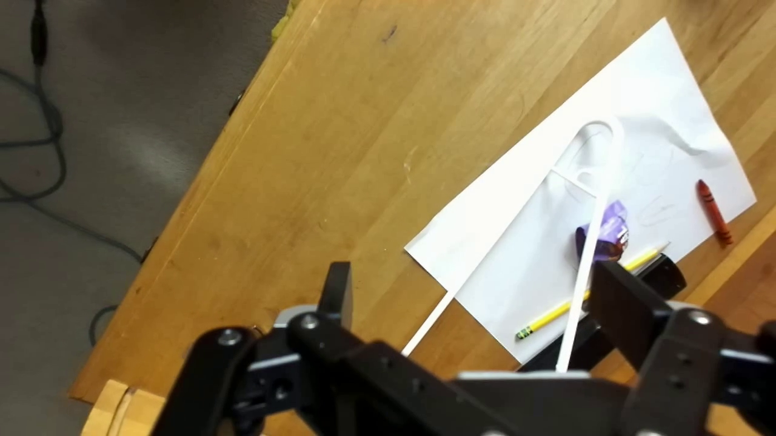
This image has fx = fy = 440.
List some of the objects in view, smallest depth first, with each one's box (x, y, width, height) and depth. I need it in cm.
purple candy wrapper: [575, 200, 54, 60], 37.4 cm
white paper sheet: [406, 19, 349, 343], 40.5 cm
red crayon: [697, 180, 37, 65], 42.5 cm
yellow pencil: [515, 242, 155, 98], 42.6 cm

